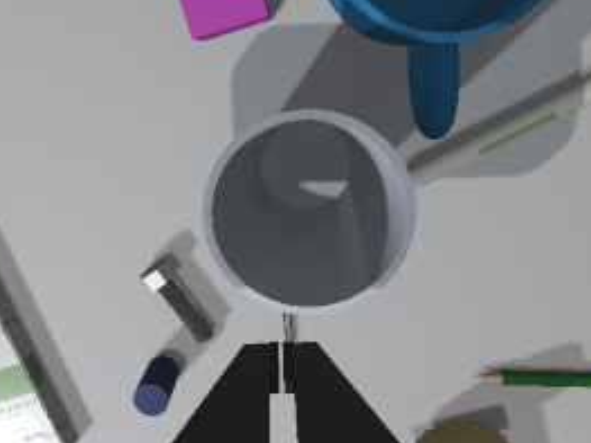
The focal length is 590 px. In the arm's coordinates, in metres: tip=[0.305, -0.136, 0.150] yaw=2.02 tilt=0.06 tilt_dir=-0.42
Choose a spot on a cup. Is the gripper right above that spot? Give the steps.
Cup: pixel (308, 212)
Where the gripper would land: (287, 242)
Gap right in the image ~ 0.009 m
Gap up in the image ~ 0.003 m
Image right, in the arm's axes = (cos(yaw), sin(yaw)) = (cos(2.02), sin(2.02)) = (-0.434, 0.901)
Image up, in the arm's axes = (-sin(yaw), cos(yaw)) = (-0.901, -0.434)
Move = gap right * image right + gap up * image up = 0.009 * (-0.434, 0.901) + 0.003 * (-0.901, -0.434) = (-0.007, 0.007) m
Target = tip + move = (0.305, -0.136) + (-0.007, 0.007) = (0.298, -0.129) m
Length of the move = sqrt((-0.007)**2 + 0.007**2) = 0.010 m
Lined up (within 0.02 m)? 0.010 < 0.02, so yes
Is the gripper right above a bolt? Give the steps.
Bolt: pixel (178, 297)
Where the gripper would land: (287, 242)
Gap right in the image ~ -0.057 m
Gap up in the image ~ -0.040 m
Image right, in the arm's axes = (cos(yaw), sin(yaw)) = (cos(2.02), sin(2.02)) = (-0.434, 0.901)
Image up, in the arm's axes = (-sin(yaw), cos(yaw)) = (-0.901, -0.434)
Move = gap right * image right + gap up * image up = -0.057 * (-0.434, 0.901) + (-0.040) * (-0.901, -0.434) = (0.061, -0.034) m
Target = tip + move = (0.305, -0.136) + (0.061, -0.034) = (0.366, -0.170) m
Length of the move = sqrt(0.061**2 + (-0.034)**2) = 0.070 m
Lined up (within 0.02 m)? 0.070 >= 0.02, so no
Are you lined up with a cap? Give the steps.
Cap: pixel (156, 385)
Where the gripper would land: (287, 242)
Gap right in the image ~ -0.068 m
Gap up in the image ~ -0.078 m
Image right, in the arm's axes = (cos(yaw), sin(yaw)) = (cos(2.02), sin(2.02)) = (-0.434, 0.901)
Image up, in the arm's axes = (-sin(yaw), cos(yaw)) = (-0.901, -0.434)
Move = gap right * image right + gap up * image up = -0.068 * (-0.434, 0.901) + (-0.078) * (-0.901, -0.434) = (0.100, -0.027) m
Target = tip + move = (0.305, -0.136) + (0.100, -0.027) = (0.405, -0.163) m
Length of the move = sqrt(0.100**2 + (-0.027)**2) = 0.104 m
Lined up (within 0.02 m)? 0.104 >= 0.02, so no
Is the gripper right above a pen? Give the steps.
Pen: pixel (547, 111)
Where the gripper would land: (287, 242)
Gap right in the image ~ 0.115 m
Gap up in the image ~ 0.048 m
Image right, in the arm's axes = (cos(yaw), sin(yaw)) = (cos(2.02), sin(2.02)) = (-0.434, 0.901)
Image up, in the arm's axes = (-sin(yaw), cos(yaw)) = (-0.901, -0.434)
Move = gap right * image right + gap up * image up = 0.115 * (-0.434, 0.901) + 0.048 * (-0.901, -0.434) = (-0.093, 0.083) m
Target = tip + move = (0.305, -0.136) + (-0.093, 0.083) = (0.212, -0.053) m
Length of the move = sqrt((-0.093)**2 + 0.083**2) = 0.125 m
Lined up (within 0.02 m)? 0.125 >= 0.02, so no
